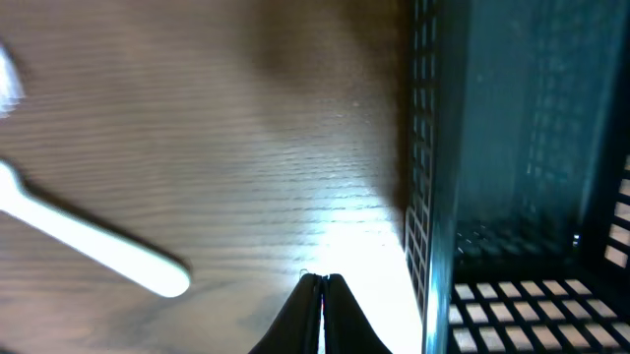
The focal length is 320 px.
Q: distance from camera to the surface at (293, 275)? A rough figure will do.
A: 196mm.
Q: Compute the depth of the surface at (541, 40) in camera coordinates. A rough figure will do.
A: 152mm.
Q: I'd like the distance from the camera to the surface at (263, 239). A rough figure will do.
A: 189mm.
Q: Let me know the depth of the surface at (610, 244). A rough figure will do.
A: 163mm.
